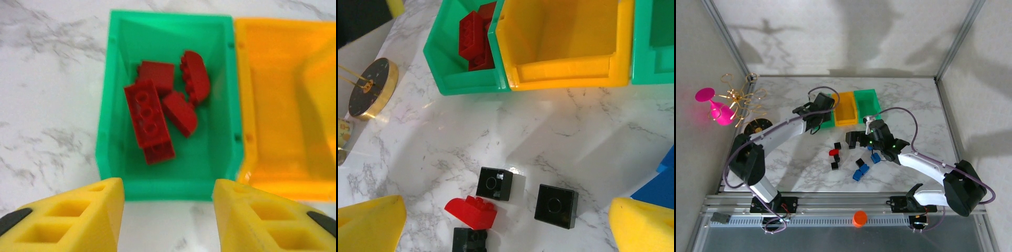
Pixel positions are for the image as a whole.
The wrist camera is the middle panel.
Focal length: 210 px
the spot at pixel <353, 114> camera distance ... 18.0 inches
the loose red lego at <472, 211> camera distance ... 8.2 inches
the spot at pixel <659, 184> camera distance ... 5.1 inches
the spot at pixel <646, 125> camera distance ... 7.3 inches
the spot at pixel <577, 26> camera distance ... 10.1 inches
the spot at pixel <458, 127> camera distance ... 12.0 inches
